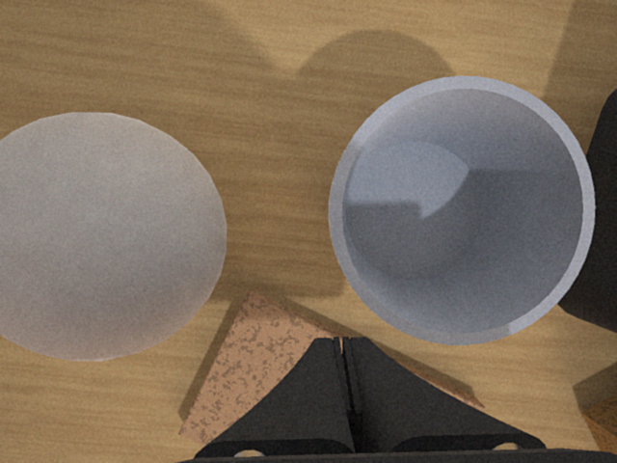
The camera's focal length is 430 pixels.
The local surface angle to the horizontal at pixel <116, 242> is 23°.
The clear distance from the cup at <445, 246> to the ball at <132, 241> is 2.9 cm.
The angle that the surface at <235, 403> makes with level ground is 0°.
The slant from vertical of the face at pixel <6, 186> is 67°.
